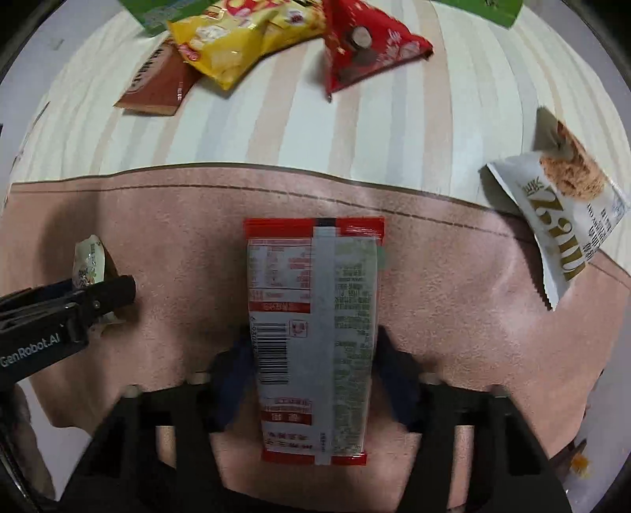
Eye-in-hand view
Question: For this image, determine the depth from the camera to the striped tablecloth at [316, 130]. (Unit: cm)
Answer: ~11.1 centimeters

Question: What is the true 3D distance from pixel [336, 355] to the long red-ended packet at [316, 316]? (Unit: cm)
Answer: ~1.8 centimeters

